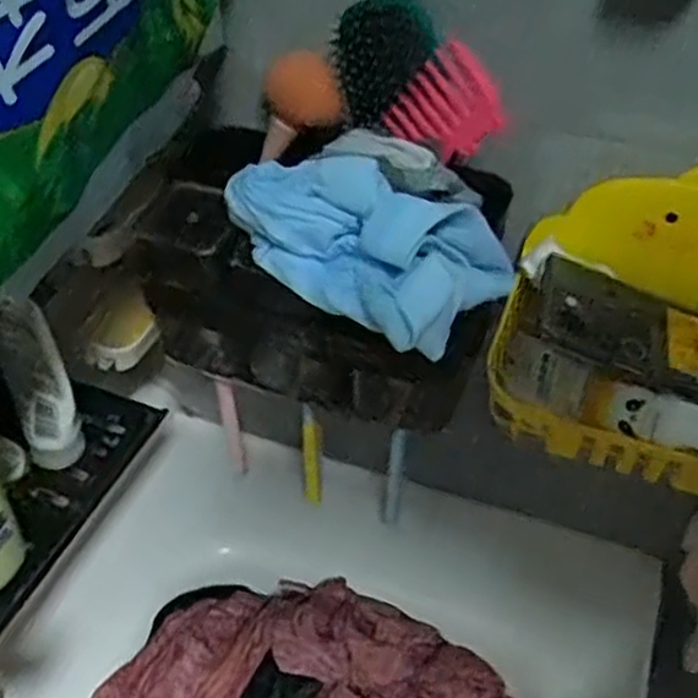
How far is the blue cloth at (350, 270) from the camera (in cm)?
45.8
